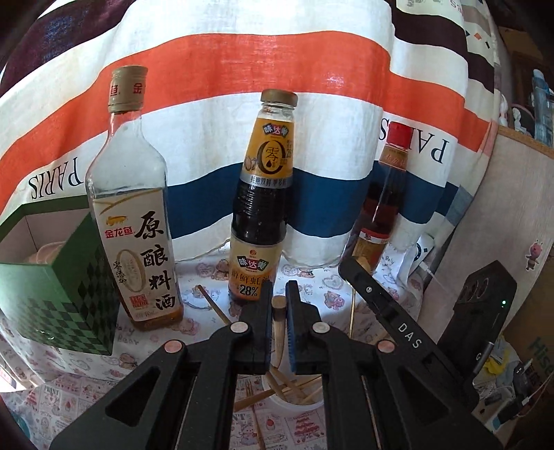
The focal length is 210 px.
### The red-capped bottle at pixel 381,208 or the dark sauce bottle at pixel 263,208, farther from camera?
red-capped bottle

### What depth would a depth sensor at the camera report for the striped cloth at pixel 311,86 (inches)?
6.1

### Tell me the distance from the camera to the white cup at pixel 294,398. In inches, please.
7.6

